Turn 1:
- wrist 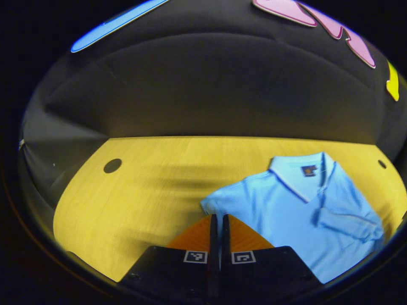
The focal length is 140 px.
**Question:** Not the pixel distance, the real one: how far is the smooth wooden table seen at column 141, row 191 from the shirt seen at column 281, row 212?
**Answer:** I'd say 22.5 centimeters.

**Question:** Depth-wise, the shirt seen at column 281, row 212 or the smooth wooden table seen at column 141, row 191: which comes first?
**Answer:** That would be the shirt.

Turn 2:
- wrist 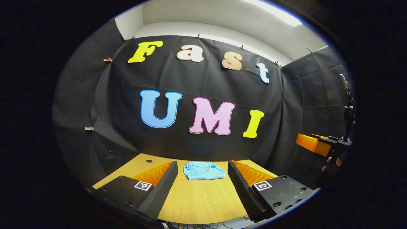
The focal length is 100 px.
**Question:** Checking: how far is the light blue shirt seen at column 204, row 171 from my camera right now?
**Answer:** The camera is 67.0 centimeters from the light blue shirt seen at column 204, row 171.

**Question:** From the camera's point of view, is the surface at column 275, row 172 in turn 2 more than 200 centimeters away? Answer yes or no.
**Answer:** No

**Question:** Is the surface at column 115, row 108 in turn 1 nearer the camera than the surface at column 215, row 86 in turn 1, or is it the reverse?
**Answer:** The nearer one is the surface at column 215, row 86 in turn 1.

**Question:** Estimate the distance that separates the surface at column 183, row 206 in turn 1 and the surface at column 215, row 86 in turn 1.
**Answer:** Somewhere around 21.6 centimeters.

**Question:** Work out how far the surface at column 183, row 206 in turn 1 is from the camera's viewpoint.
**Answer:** That's 18.6 centimeters.

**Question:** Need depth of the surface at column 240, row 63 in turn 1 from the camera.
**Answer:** Roughly 15.6 centimeters.

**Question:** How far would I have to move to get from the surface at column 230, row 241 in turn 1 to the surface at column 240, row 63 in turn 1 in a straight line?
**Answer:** Estimated: 24.2 centimeters.

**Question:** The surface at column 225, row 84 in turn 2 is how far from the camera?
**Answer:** Maybe 83.9 centimeters.

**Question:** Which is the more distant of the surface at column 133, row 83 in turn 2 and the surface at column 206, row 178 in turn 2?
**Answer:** The surface at column 133, row 83 in turn 2, it's more distant.

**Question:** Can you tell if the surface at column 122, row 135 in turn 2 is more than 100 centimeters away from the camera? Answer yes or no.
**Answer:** No

